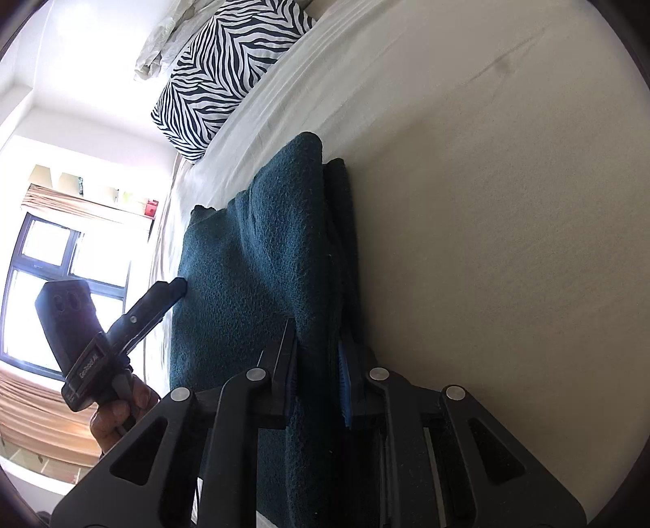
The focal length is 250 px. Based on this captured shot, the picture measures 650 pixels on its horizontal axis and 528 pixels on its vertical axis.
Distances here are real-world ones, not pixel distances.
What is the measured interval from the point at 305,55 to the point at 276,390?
16.81 inches

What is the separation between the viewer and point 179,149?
28.00 inches

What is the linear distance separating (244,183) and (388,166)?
8.88 inches

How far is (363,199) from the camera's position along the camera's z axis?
16.0 cm

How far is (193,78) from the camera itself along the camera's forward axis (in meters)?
0.510

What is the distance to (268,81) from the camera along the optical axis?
402 millimetres

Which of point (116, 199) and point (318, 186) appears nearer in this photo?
point (318, 186)

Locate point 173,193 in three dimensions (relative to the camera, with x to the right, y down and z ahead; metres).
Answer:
(-0.588, -0.264, 0.877)

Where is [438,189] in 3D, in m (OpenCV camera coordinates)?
(0.066, -0.038, 0.121)

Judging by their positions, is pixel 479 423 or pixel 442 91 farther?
pixel 442 91

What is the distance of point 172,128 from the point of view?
0.639m

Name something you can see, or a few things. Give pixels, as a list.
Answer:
- crumpled white cover (171,45)
- window (49,264)

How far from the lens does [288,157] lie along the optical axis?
0.158 m

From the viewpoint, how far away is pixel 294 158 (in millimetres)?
154

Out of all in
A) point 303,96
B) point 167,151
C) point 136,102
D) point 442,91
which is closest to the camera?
point 442,91

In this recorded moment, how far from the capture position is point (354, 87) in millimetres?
191

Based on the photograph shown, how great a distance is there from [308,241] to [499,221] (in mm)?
95

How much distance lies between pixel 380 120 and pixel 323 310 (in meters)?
0.142
